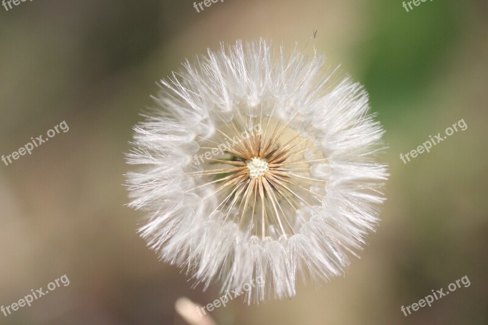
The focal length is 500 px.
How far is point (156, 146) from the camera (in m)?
0.086
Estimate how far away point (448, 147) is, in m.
0.119
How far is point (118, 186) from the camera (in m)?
0.116
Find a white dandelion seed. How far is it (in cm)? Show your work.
Location: (258, 169)
Edges: (129, 162), (387, 173)
Size in pixels = √((387 - 129)² + (173 - 162)²) = 258 px
Actual size ≈ 4.5 cm
Depth = focal length × actual size / size in pixels = 500 × 4.5 / 258 = 8.7 cm
